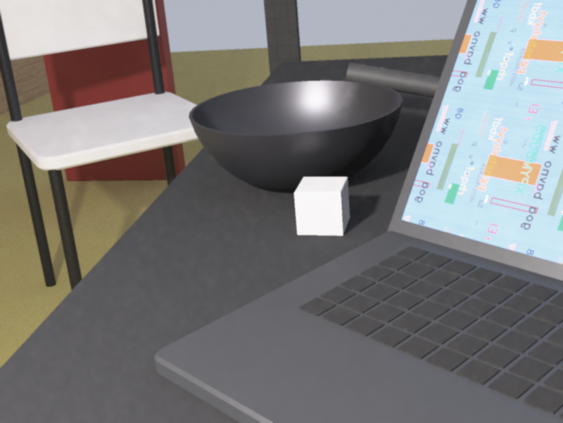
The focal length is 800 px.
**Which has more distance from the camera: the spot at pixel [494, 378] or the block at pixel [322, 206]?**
block at pixel [322, 206]

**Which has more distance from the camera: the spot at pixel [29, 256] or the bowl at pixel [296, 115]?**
spot at pixel [29, 256]

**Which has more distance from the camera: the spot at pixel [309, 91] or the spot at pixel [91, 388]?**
spot at pixel [309, 91]

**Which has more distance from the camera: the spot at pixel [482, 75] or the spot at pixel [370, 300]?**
spot at pixel [482, 75]

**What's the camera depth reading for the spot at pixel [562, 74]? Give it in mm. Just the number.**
531

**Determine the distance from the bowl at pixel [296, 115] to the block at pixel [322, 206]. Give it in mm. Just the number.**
228

